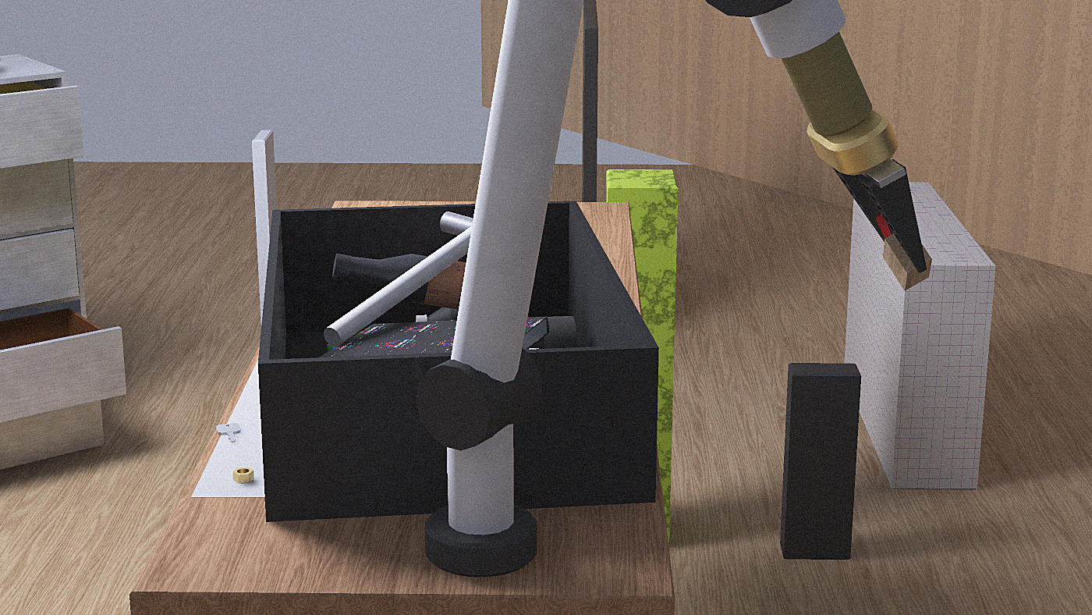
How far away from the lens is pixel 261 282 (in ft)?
14.99

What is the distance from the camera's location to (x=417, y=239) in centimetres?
231.5

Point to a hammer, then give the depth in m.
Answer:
(405, 281), 2.111 m

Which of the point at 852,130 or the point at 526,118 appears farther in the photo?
the point at 526,118

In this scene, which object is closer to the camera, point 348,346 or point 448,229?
point 348,346

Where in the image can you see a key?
(228,430)

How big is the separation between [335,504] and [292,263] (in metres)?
0.60

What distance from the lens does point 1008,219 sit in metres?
5.41

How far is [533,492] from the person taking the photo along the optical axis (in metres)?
1.80

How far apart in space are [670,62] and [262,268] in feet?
8.09

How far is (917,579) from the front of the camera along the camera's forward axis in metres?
3.31

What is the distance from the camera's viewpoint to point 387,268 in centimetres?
218.3

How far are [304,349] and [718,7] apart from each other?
1.13 metres

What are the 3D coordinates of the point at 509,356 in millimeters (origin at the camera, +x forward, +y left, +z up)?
(1613, 33, -45)

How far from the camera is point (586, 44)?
421.7cm

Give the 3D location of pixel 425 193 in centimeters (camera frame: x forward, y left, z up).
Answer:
(612.6, 42.1, 39.6)

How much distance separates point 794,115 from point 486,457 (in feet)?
15.09

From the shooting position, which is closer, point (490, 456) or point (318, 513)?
point (490, 456)

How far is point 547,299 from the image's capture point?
2363 mm
